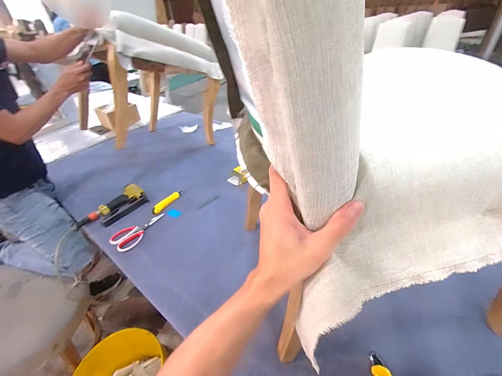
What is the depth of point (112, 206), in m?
0.907
